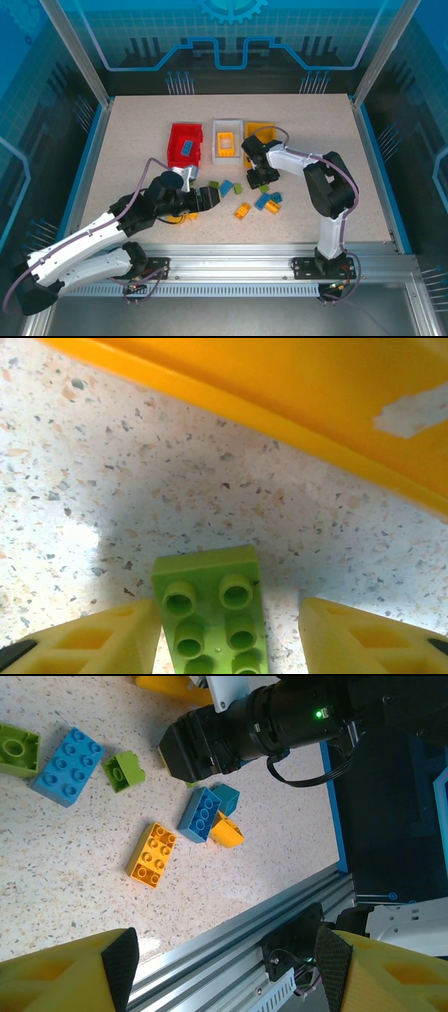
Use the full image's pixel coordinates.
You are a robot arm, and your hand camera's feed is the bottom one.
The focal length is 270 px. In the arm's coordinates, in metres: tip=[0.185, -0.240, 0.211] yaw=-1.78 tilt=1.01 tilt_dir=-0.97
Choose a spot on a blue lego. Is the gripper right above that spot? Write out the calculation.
Blue lego: pixel (68, 767)
Spot straight below the gripper: (54, 913)
Error right in the image ≈ -0.008 m (measured parallel to the ground, though from here the point appears right of the landing spot)
Error up in the image ≈ 0.123 m
Image right, in the arm's axes = (cos(yaw), sin(yaw)) = (cos(-1.78), sin(-1.78)) = (-0.208, -0.978)
Image up, in the arm's axes = (-sin(yaw), cos(yaw)) = (0.978, -0.208)
Move = error right · image right + error up · image up = -0.008 · (-0.208, -0.978) + 0.123 · (0.978, -0.208) = (0.122, -0.018) m
Target = tip + move = (0.185, -0.240) + (0.122, -0.018) = (0.307, -0.258) m
Length of the move = √(0.122² + (-0.018)²) = 0.123 m
Lined up (within 0.02 m)? 0.123 ≥ 0.02, so no
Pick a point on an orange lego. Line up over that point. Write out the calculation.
Orange lego: pixel (150, 855)
Spot straight below the gripper: (54, 913)
Error right in the image ≈ 0.075 m
Error up in the image ≈ 0.055 m
Image right, in the arm's axes = (cos(yaw), sin(yaw)) = (cos(-1.78), sin(-1.78)) = (-0.208, -0.978)
Image up, in the arm's axes = (-sin(yaw), cos(yaw)) = (0.978, -0.208)
Move = error right · image right + error up · image up = 0.075 · (-0.208, -0.978) + 0.055 · (0.978, -0.208) = (0.038, -0.085) m
Target = tip + move = (0.185, -0.240) + (0.038, -0.085) = (0.223, -0.325) m
Length of the move = √(0.038² + (-0.085)²) = 0.093 m
Lined up to begin with (within 0.02 m)? 0.093 ≥ 0.02, so no
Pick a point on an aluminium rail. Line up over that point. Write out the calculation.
Aluminium rail: pixel (231, 935)
Spot straight below the gripper: (54, 913)
Error right in the image ≈ 0.226 m
Error up in the image ≈ -0.040 m
Image right, in the arm's axes = (cos(yaw), sin(yaw)) = (cos(-1.78), sin(-1.78)) = (-0.208, -0.978)
Image up, in the arm's axes = (-sin(yaw), cos(yaw)) = (0.978, -0.208)
Move = error right · image right + error up · image up = 0.226 · (-0.208, -0.978) + (-0.040) · (0.978, -0.208) = (-0.086, -0.213) m
Target = tip + move = (0.185, -0.240) + (-0.086, -0.213) = (0.099, -0.453) m
Length of the move = √((-0.086)² + (-0.213)²) = 0.230 m
Lined up to begin with (within 0.02 m)? 0.230 ≥ 0.02, so no
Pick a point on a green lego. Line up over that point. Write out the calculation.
Green lego: pixel (125, 770)
Spot straight below the gripper: (54, 913)
Error right in the image ≈ 0.036 m
Error up in the image ≈ 0.131 m
Image right, in the arm's axes = (cos(yaw), sin(yaw)) = (cos(-1.78), sin(-1.78)) = (-0.208, -0.978)
Image up, in the arm's axes = (-sin(yaw), cos(yaw)) = (0.978, -0.208)
Move = error right · image right + error up · image up = 0.036 · (-0.208, -0.978) + 0.131 · (0.978, -0.208) = (0.121, -0.062) m
Target = tip + move = (0.185, -0.240) + (0.121, -0.062) = (0.306, -0.302) m
Length of the move = √(0.121² + (-0.062)²) = 0.136 m
Lined up to begin with (within 0.02 m)? 0.136 ≥ 0.02, so no
